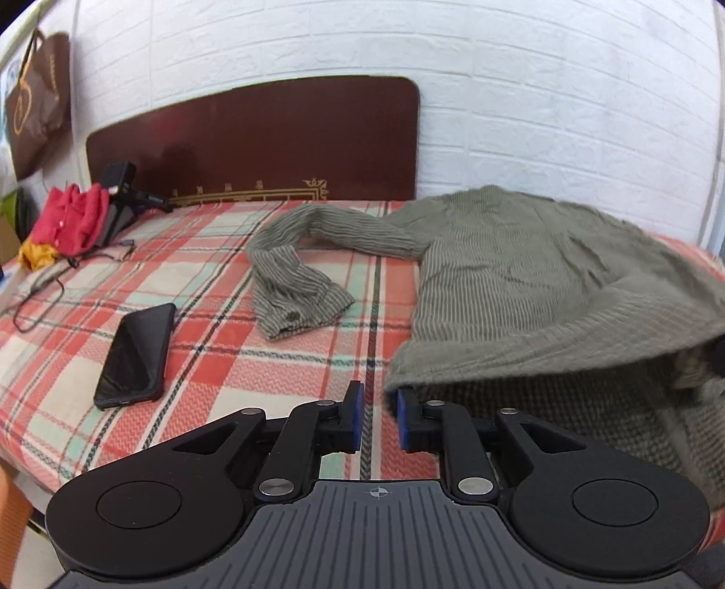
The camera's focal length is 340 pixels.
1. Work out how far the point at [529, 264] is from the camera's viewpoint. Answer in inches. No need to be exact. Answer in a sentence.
In camera coordinates, the point at [529, 264] has a depth of 15 in.
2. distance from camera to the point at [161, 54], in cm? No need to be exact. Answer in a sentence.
Looking through the camera, the point at [161, 54] is about 48 cm away.
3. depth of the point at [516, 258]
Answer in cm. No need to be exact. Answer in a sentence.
The distance between the lens and the point at [516, 258] is 41 cm.
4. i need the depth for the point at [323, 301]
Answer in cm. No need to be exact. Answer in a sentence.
Seen from the camera, the point at [323, 301] lies at a depth of 31 cm.
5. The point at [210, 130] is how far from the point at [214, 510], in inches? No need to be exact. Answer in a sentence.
As the crow flies, the point at [214, 510] to the point at [210, 130] is 29 in.
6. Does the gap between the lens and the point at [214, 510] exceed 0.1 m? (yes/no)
no
